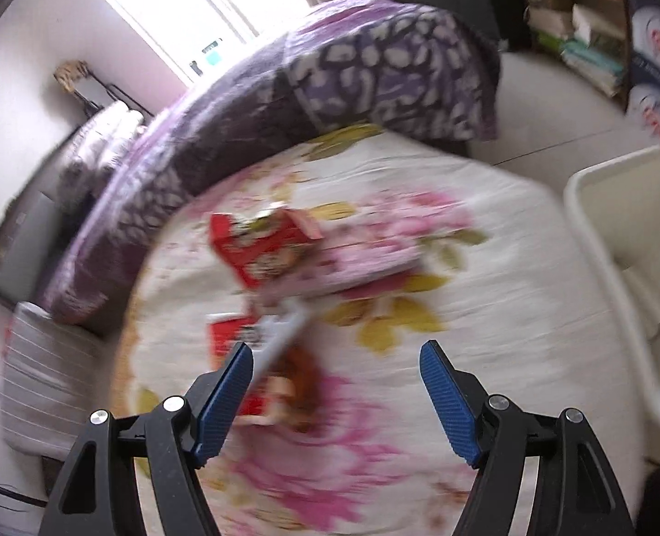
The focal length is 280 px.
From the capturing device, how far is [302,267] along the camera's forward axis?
246mm

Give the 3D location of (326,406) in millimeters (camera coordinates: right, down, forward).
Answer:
(-3, 97, 182)

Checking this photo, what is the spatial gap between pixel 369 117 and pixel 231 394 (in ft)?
1.316

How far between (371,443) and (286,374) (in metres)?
0.077

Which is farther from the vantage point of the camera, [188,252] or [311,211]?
[188,252]

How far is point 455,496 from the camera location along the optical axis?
114 millimetres

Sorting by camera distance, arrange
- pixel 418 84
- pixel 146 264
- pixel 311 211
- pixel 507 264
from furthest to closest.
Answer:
pixel 146 264 > pixel 418 84 > pixel 311 211 > pixel 507 264

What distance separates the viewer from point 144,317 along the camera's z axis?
14.30 inches

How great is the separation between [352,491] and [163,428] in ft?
0.477

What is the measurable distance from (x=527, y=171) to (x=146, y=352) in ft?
2.480

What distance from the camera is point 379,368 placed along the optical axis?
179 millimetres

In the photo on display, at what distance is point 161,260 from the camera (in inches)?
15.83

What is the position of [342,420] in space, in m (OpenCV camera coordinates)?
(0.008, 0.103, 0.172)

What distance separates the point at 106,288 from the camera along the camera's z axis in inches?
26.05

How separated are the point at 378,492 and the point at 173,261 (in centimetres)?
37.9

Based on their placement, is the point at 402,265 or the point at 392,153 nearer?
the point at 402,265

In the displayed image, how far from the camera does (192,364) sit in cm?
26.4

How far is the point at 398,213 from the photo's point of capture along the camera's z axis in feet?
0.763

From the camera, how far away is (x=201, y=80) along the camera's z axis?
1126 mm

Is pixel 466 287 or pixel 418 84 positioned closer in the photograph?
pixel 466 287

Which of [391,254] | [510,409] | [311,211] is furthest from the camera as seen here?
[311,211]

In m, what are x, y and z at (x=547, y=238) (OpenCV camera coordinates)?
(0.156, -0.022, 0.159)

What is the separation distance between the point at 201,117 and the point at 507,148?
64.5 cm
